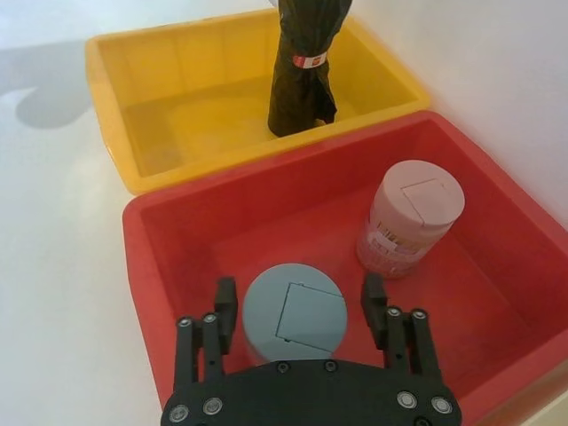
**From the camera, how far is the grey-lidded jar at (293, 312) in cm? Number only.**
15.7

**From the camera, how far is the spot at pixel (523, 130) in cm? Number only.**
23.2

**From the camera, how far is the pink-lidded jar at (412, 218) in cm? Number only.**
19.4

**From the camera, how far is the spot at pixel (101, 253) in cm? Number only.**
25.8

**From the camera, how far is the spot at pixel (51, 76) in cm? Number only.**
35.6

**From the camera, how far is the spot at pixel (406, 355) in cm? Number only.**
13.4

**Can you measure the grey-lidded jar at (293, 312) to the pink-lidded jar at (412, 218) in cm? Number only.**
8.7

